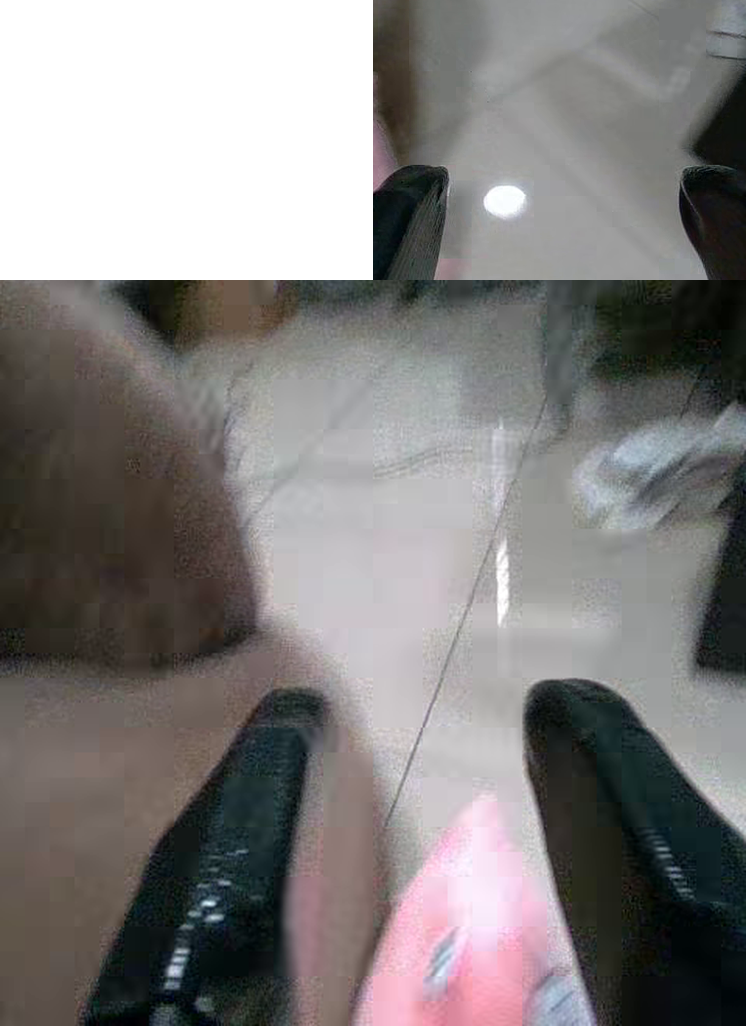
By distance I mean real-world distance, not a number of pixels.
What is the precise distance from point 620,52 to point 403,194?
3.022 feet

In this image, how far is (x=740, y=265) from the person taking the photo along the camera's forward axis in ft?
0.261

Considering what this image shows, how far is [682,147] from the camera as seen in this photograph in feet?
2.673

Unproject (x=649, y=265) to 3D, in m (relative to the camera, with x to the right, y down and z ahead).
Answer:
(0.144, 0.203, 0.648)

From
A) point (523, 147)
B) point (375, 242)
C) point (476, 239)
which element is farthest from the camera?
point (523, 147)

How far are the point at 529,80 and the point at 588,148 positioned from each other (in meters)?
0.205

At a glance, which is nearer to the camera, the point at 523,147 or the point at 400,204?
the point at 400,204

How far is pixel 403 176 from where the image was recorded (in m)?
0.085

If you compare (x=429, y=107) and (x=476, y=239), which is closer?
(x=476, y=239)

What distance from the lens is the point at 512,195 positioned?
27.70 inches

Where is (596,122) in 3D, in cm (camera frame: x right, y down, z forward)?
(7.4, -3.5, 82.1)

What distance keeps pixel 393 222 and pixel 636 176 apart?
2.369ft

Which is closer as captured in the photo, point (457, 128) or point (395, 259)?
point (395, 259)

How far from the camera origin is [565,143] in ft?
2.573

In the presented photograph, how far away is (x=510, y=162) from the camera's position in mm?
743

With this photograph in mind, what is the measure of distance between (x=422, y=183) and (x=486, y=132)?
0.703 metres

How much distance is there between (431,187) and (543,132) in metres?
0.710

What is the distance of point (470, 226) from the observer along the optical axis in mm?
650

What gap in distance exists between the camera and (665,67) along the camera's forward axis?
939mm

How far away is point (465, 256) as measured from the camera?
613 mm

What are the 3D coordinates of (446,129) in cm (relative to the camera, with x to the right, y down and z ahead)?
(-22.3, -2.1, 76.7)

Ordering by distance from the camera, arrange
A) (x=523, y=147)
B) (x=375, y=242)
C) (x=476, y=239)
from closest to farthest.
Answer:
(x=375, y=242)
(x=476, y=239)
(x=523, y=147)
